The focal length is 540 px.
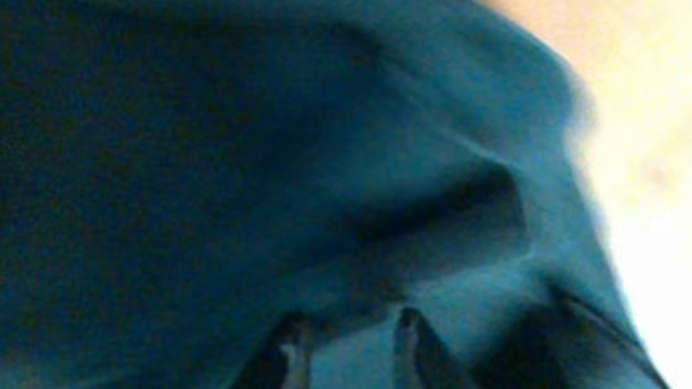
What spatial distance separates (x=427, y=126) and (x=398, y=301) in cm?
3.7

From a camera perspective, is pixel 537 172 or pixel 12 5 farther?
pixel 537 172

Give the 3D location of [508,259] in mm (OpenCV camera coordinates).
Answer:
(35, 14, 119)

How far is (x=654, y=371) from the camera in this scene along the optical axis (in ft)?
0.45

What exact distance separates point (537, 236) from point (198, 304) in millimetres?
73

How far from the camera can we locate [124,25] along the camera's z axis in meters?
0.10

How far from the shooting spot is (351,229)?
113 mm

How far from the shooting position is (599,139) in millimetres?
117

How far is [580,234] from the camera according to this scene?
0.12 meters

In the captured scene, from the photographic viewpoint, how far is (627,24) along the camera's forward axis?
0.366 feet

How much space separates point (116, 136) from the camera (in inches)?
3.97

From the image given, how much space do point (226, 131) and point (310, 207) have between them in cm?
2.3

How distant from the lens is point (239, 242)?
0.361 ft

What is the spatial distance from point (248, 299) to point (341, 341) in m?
0.02

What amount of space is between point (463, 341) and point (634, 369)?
0.05 meters

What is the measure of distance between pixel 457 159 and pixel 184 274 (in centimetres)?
6.0

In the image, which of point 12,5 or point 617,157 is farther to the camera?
point 617,157

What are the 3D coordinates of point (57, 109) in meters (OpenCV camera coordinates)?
(-0.053, -0.016, 0.098)

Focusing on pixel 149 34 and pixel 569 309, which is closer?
pixel 149 34

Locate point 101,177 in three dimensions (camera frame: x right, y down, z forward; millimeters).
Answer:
(-46, -3, 102)

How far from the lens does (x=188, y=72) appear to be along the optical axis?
100mm
